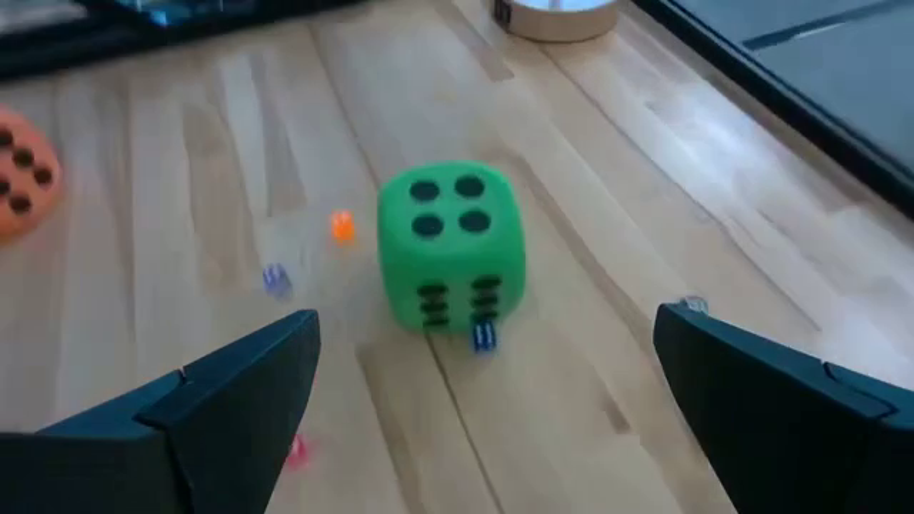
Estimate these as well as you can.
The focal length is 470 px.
Q: Give the along-axis distance from the fingertip plane to the die. Report lengths in mm.
A: 124 mm.
Q: Relative to the hand, does the die fall on the left or right?
A: Left.
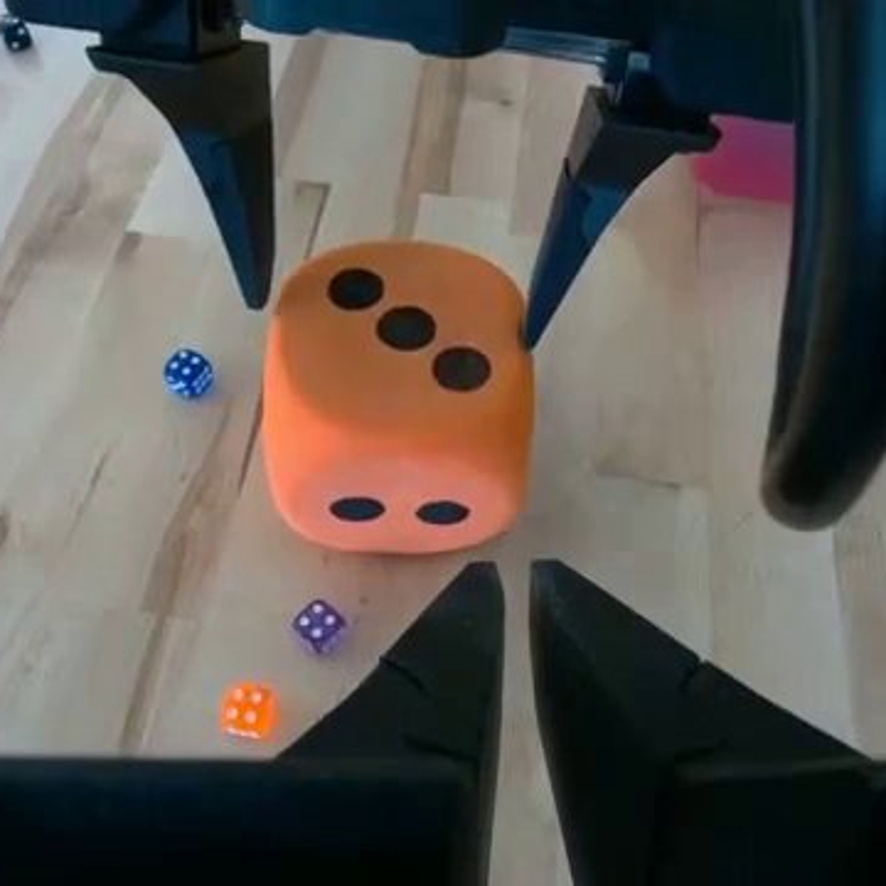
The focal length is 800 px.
Q: Give the along-axis distance from the fingertip plane to the orange die. Report lengths in mm.
A: 115 mm.
Q: Relative to the hand, does the orange die fall on the left or right?
A: Left.
